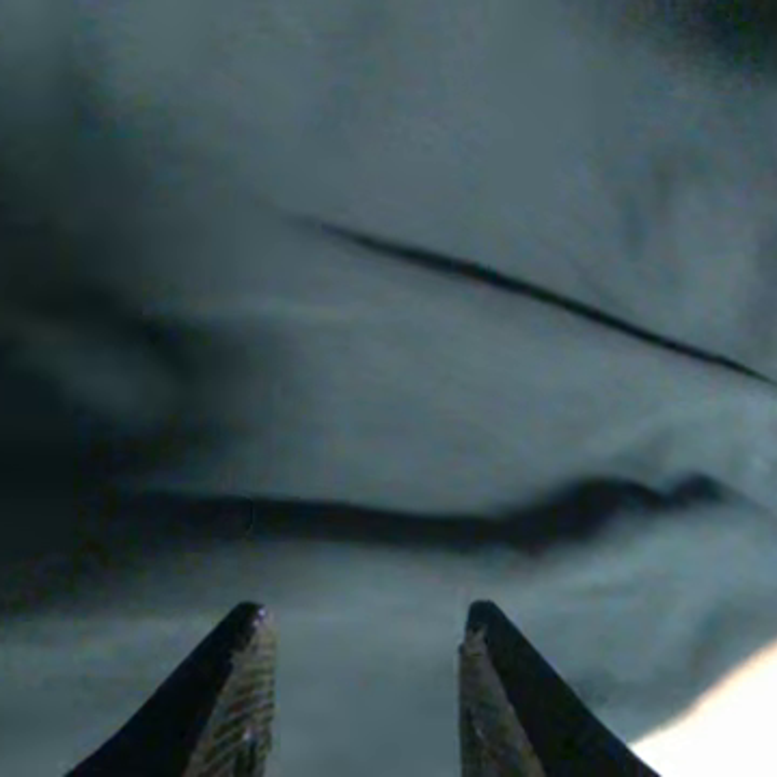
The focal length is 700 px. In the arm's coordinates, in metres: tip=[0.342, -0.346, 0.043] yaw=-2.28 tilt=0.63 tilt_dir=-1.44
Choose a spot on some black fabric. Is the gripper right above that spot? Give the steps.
Black fabric: pixel (346, 311)
Spot straight below the gripper: (242, 557)
Error right in the image ~ 0.021 m
Error up in the image ~ 0.049 m
Image right, in the arm's axes = (cos(yaw), sin(yaw)) = (cos(-2.28), sin(-2.28)) = (-0.651, -0.759)
Image up, in the arm's axes = (-sin(yaw), cos(yaw)) = (0.759, -0.651)
Move = error right * image right + error up * image up = 0.021 * (-0.651, -0.759) + 0.049 * (0.759, -0.651) = (0.024, -0.048) m
New position = tip + move = (0.342, -0.346) + (0.024, -0.048) = (0.366, -0.394) m
Distance to move = sqrt(0.024**2 + (-0.048)**2) = 0.054 m
Lined up (within 0.02 m)? 0.054 >= 0.02, so no
